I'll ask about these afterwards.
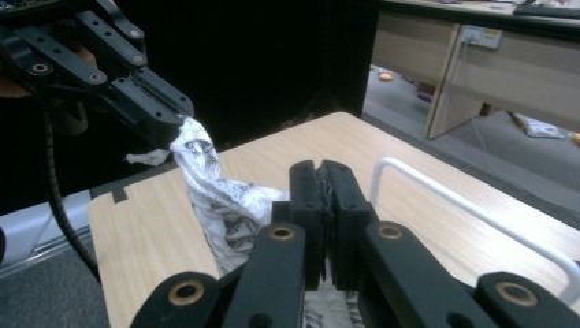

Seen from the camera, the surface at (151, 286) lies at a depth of 0.4 meters.
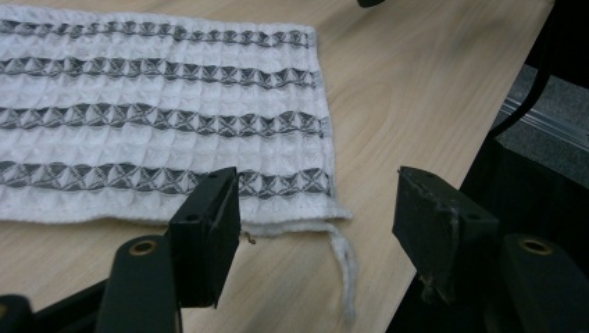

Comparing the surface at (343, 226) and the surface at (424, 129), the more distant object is the surface at (424, 129).
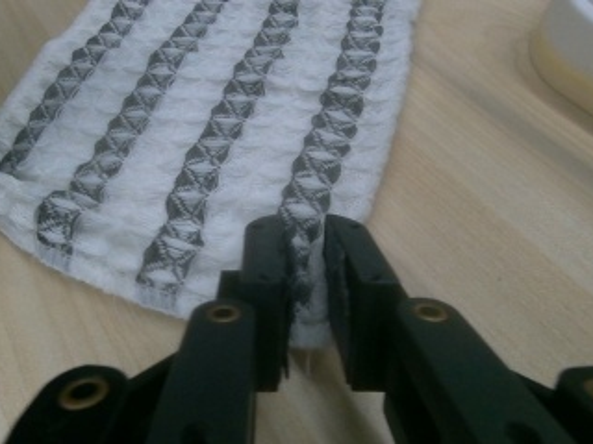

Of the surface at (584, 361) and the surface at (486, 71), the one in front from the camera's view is the surface at (584, 361).
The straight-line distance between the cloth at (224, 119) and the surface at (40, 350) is 0.1 meters.
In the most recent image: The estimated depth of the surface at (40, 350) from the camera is 0.1 meters.
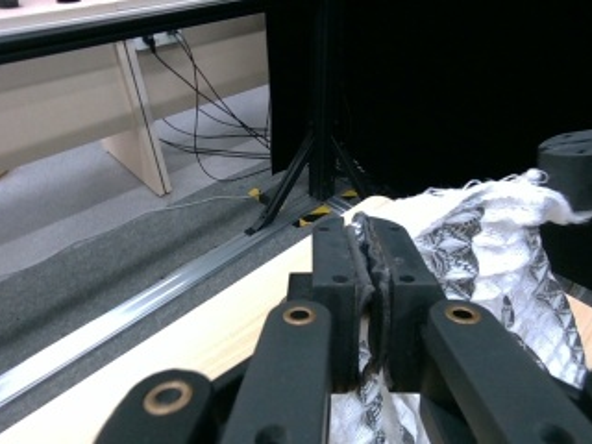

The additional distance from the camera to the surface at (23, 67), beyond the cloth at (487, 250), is 1.0 meters.
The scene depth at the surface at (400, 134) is 1.2 meters.
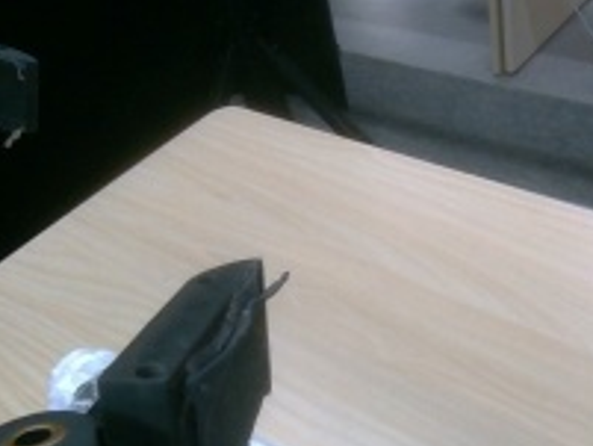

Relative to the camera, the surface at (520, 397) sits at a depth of 0.3 meters.
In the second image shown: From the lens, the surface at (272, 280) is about 0.1 meters away.
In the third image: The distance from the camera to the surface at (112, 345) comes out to 0.1 meters.
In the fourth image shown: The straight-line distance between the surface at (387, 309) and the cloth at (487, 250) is 0.1 meters.
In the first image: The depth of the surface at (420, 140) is 1.8 meters.
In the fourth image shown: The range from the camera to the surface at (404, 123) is 1.2 meters.
